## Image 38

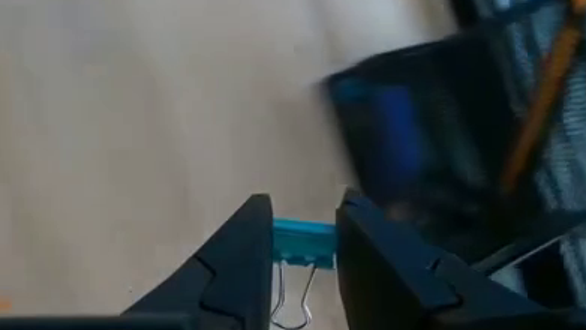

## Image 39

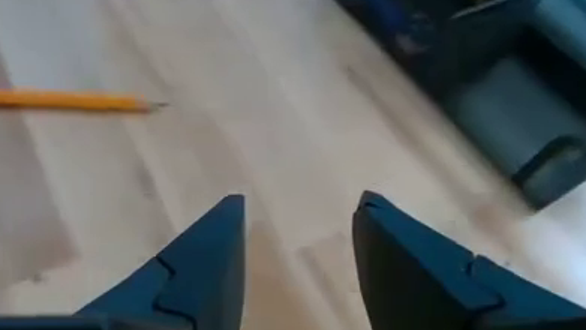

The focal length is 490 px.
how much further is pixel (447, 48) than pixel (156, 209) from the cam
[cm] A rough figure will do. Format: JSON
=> {"answer_cm": 6}
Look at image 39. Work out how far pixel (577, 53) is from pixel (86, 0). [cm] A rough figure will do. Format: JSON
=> {"answer_cm": 32}
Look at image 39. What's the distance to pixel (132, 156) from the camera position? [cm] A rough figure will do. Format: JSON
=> {"answer_cm": 24}
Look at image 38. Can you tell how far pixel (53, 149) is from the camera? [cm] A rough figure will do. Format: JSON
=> {"answer_cm": 18}
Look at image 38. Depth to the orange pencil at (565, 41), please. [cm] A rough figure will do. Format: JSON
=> {"answer_cm": 19}
